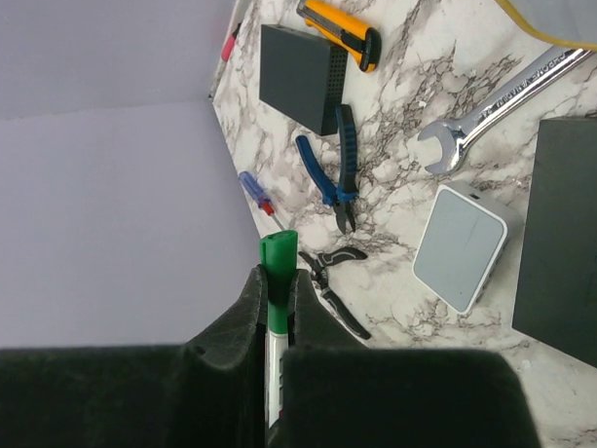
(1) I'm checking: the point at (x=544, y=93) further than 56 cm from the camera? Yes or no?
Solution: No.
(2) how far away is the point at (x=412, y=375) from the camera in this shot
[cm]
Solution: Somewhere near 3 cm.
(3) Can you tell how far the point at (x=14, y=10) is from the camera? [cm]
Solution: Roughly 50 cm.
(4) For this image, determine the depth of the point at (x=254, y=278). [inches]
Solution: Maybe 5 in.
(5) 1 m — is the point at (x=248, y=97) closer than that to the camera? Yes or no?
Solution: Yes.
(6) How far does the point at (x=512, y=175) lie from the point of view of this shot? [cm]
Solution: 29 cm or so.
